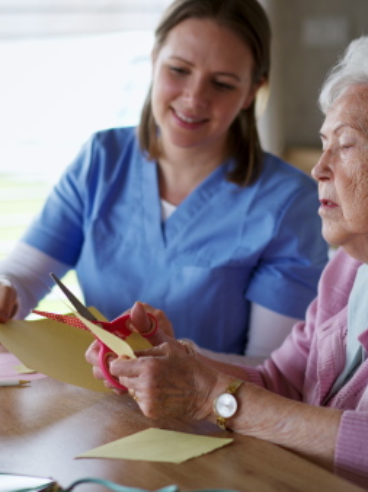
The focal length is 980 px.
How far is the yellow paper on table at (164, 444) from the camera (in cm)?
122.2
